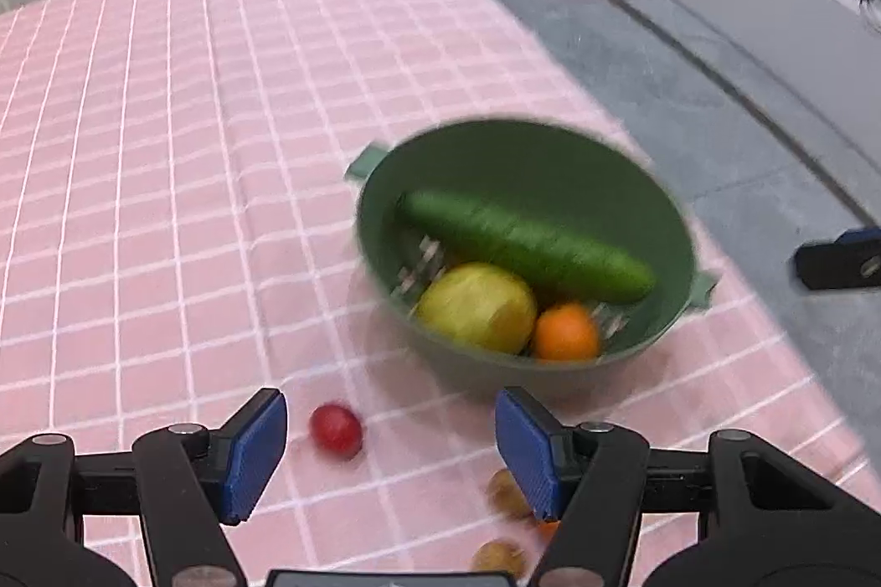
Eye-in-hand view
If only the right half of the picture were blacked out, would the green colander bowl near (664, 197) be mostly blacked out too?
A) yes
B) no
A)
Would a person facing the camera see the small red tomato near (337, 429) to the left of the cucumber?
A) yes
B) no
B)
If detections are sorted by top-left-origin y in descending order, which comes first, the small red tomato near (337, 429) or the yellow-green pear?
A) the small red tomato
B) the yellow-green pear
A)
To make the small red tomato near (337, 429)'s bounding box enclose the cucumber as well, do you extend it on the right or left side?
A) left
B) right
B)
